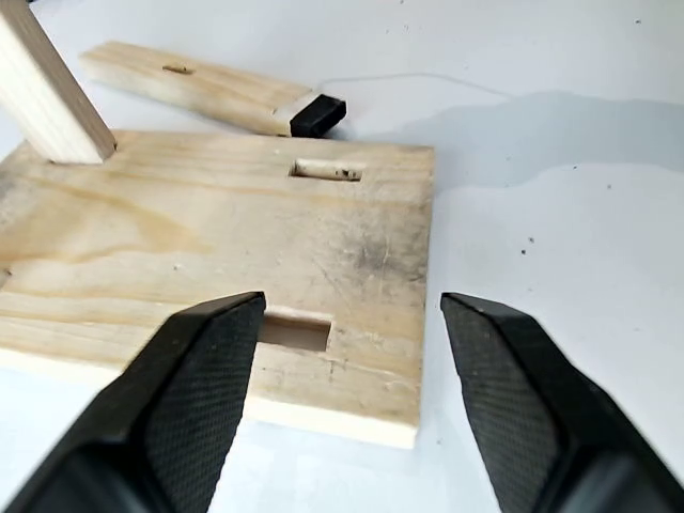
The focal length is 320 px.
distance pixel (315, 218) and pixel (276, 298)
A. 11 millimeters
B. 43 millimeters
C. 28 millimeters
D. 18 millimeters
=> B
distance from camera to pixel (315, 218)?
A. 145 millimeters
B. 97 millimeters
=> A
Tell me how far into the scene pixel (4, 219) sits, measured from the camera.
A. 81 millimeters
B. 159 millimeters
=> B
